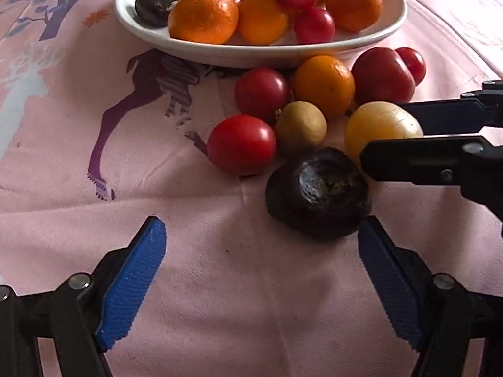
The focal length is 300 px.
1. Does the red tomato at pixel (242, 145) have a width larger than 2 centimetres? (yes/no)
Yes
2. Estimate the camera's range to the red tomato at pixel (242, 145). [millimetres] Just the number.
136
